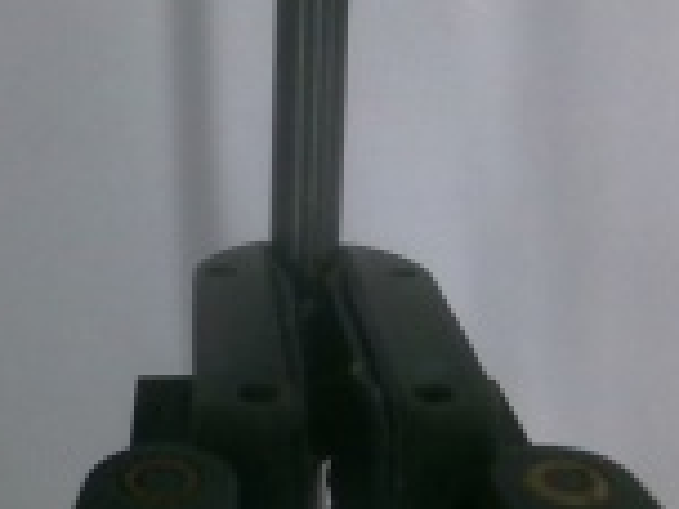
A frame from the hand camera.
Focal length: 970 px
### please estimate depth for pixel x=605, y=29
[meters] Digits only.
0.170

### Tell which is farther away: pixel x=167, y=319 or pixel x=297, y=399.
pixel x=167, y=319

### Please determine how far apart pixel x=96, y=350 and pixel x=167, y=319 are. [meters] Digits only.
0.014

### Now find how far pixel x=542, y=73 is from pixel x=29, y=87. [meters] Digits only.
0.087

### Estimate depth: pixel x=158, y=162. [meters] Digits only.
0.165

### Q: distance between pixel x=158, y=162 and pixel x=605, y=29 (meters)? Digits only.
0.078

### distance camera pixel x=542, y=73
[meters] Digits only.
0.169

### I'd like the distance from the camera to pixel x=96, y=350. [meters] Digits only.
0.164

